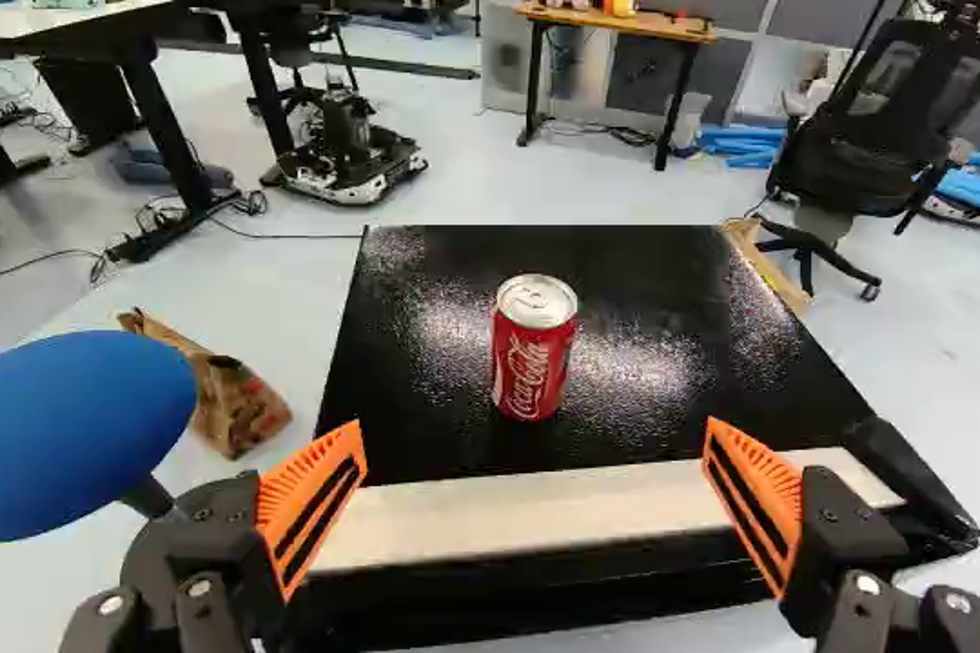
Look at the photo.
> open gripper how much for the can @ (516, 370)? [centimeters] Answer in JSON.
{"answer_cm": 5.6}
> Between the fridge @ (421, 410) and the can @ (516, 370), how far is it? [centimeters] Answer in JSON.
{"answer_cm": 9.3}
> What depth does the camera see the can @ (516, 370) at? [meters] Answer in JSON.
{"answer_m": 0.300}
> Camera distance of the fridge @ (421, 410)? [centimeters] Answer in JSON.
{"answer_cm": 34.3}
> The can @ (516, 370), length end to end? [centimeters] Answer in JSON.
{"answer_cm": 11.1}
